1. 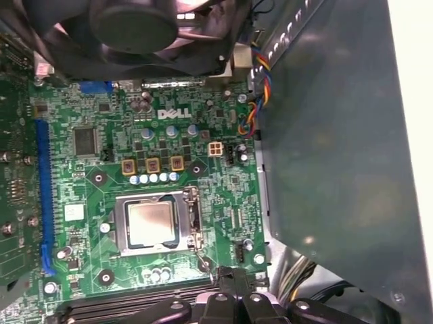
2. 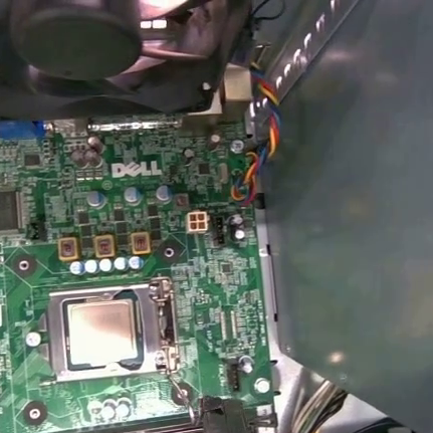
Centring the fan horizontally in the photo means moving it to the right.
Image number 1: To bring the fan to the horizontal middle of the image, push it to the right.
